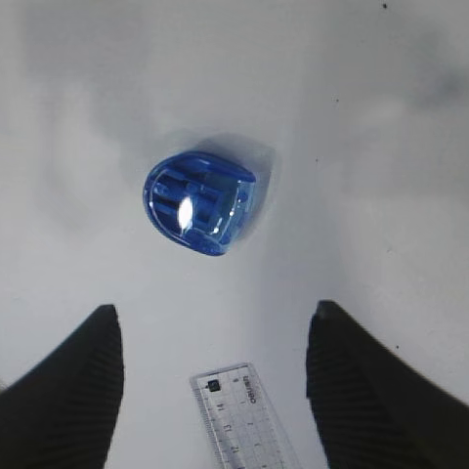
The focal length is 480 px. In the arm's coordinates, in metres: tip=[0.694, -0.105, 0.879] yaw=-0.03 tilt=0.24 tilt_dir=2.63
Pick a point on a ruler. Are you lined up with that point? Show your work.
Ruler: pixel (245, 430)
Where the gripper would land: (246, 227)
Error right in the image: about 0.002 m
Error up in the image: about -0.097 m
Image right, in the arm's axes = (cos(yaw), sin(yaw)) = (cos(-0.03), sin(-0.03)) = (1.000, -0.030)
Image up, in the arm's axes = (-sin(yaw), cos(yaw)) = (0.030, 1.000)
Move = error right * image right + error up * image up = 0.002 * (1.000, -0.030) + (-0.097) * (0.030, 1.000) = (-0.001, -0.097) m
Target = tip + move = (0.694, -0.105) + (-0.001, -0.097) = (0.693, -0.202) m
Distance to move = sqrt((-0.001)^2 + (-0.097)^2) = 0.097 m
Lined up (within 0.02 m)? 0.097 >= 0.02, so no
